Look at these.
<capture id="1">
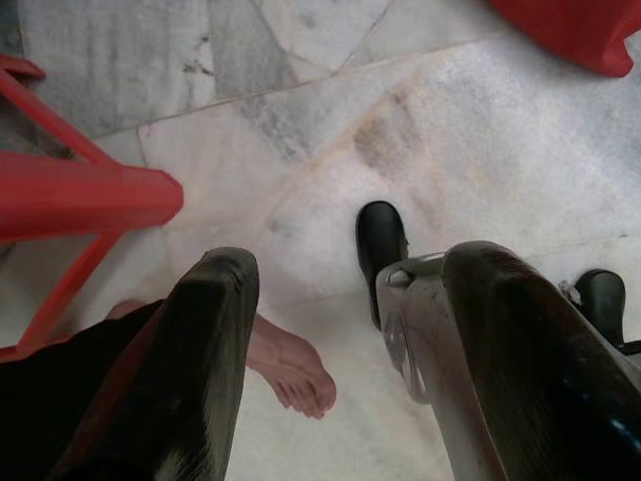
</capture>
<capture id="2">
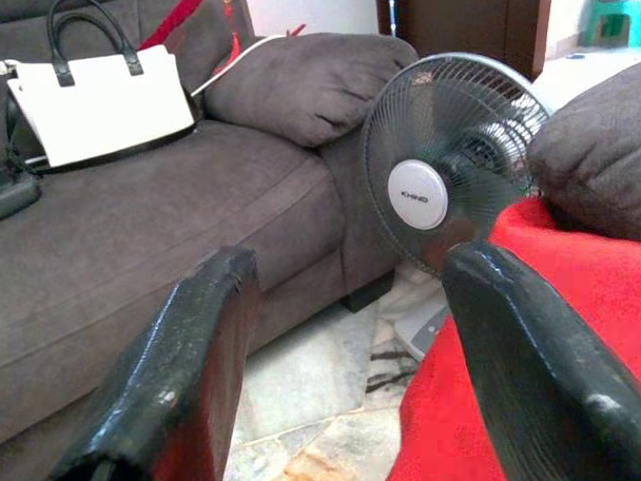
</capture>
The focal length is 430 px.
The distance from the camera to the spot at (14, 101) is 30.4 in.
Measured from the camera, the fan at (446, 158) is 23.9 in away.
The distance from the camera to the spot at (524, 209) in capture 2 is 15.4 in.
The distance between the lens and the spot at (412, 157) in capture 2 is 23.2 in.
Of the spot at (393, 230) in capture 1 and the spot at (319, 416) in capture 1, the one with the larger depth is the spot at (393, 230) in capture 1.
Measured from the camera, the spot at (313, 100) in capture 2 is 27.4 in away.
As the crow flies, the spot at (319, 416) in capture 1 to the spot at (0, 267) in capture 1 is 22.2 in.
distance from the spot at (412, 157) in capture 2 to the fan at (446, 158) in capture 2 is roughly 2.2 in
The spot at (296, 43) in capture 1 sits 23.7 in from the camera.
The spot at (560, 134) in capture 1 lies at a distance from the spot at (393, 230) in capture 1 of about 10.8 in.
